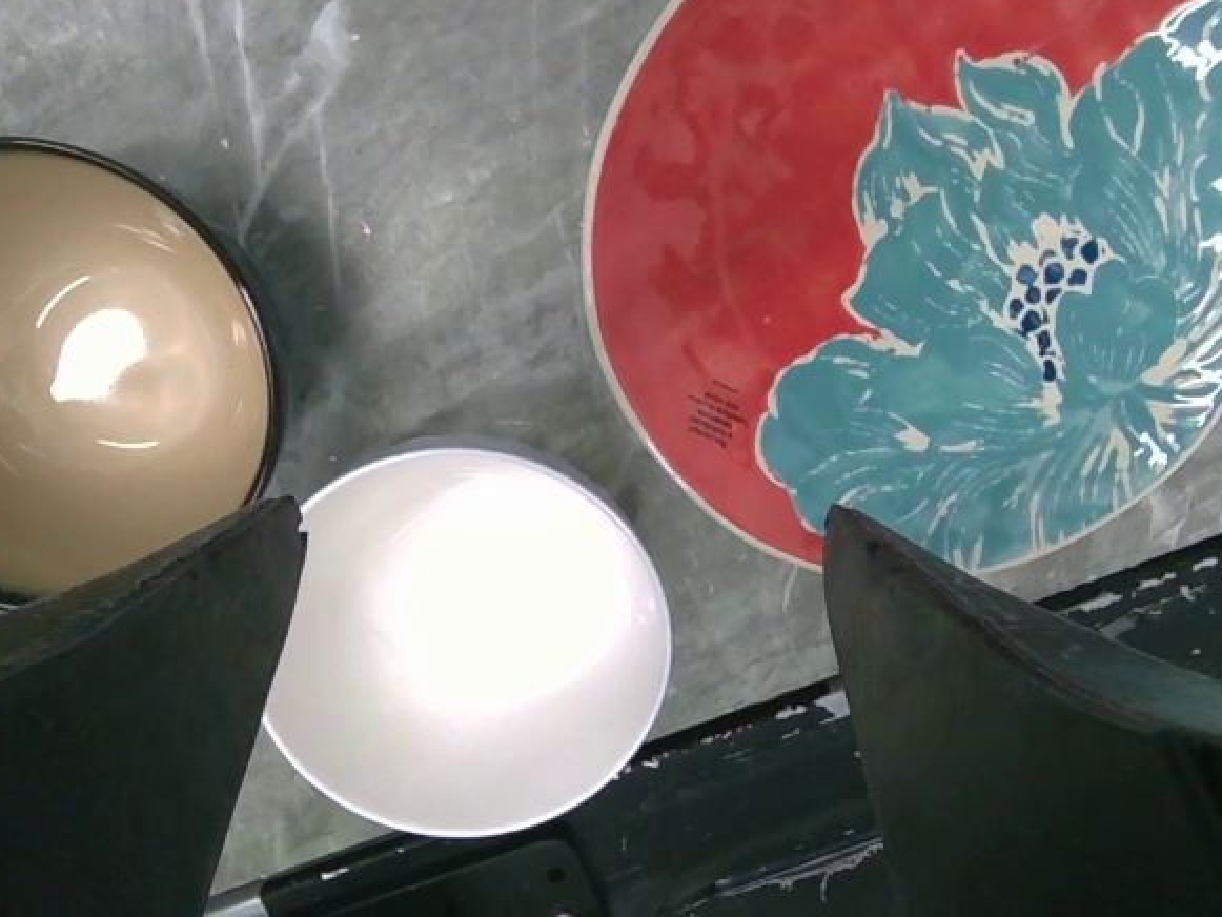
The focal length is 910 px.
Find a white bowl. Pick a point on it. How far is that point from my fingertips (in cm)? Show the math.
Where the fingertips would meet: at (557, 525), depth ≈ 14.9 cm
White bowl: at (476, 659), depth ≈ 30.2 cm
Ahead = object depth - fingertip depth = 30.2 - 14.9 = 15.3 cm
Right of the fingertips ≈ -3.3 cm
Down from the fingertips ≈ 6.3 cm
Distance = √(ahead² + right² + down²) = √(15.3² + (-3.3)² + 6.3²) = 16.9 cm
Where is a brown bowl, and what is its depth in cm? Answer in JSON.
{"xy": [36, 406], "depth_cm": 27.6}
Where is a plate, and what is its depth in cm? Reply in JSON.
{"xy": [934, 200], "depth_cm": 28.5}
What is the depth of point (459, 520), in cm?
30.1
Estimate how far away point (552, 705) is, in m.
0.286
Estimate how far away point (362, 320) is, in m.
0.295
